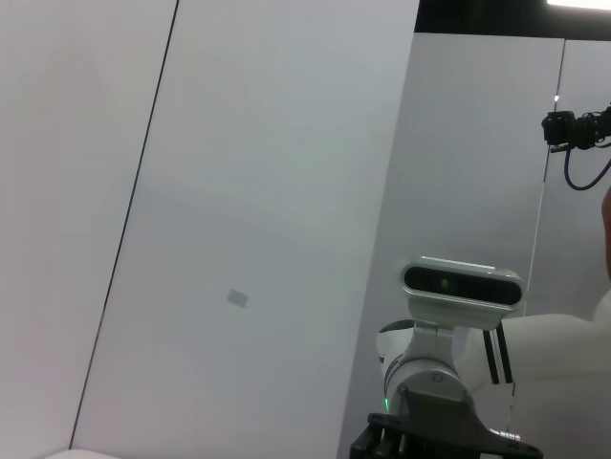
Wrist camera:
Q: Find the distance between point (188, 316) and the camera. Measure in cm. Number only.
A: 86.8
Q: What is the Euclidean distance between point (94, 105) and point (188, 316) in cm? Number only.
A: 32.6
Q: Depth to point (140, 435), please. Measure in cm. Number only.
A: 83.8
Q: Need to know the nearer one: point (259, 415) or point (395, 166).
A: point (259, 415)
